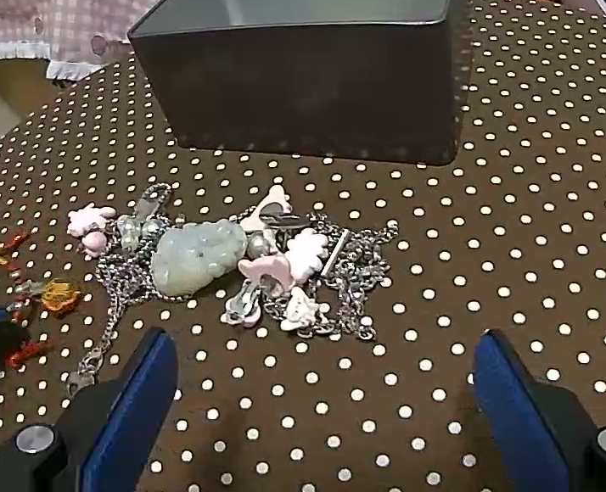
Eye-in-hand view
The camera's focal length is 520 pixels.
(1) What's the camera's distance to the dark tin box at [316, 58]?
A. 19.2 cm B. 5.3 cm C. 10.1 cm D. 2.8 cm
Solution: A
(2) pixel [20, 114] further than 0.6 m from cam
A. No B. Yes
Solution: B
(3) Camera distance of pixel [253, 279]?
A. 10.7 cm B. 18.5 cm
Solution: B
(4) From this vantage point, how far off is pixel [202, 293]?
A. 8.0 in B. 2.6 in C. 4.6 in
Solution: A
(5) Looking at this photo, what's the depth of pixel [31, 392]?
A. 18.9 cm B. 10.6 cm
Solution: A
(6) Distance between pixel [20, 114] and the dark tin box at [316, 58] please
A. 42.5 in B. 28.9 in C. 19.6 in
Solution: A
